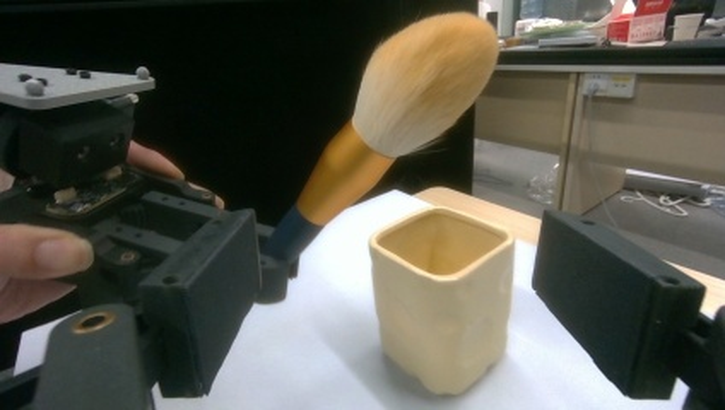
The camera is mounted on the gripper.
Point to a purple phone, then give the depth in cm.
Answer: I can't find the purple phone in this picture.
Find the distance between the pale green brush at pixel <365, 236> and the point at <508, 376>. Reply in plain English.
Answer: I can't see the pale green brush here.
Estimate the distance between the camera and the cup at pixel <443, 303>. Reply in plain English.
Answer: The cup at pixel <443, 303> sits about 22.5 centimetres away.
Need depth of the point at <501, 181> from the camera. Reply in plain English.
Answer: Roughly 225.8 centimetres.
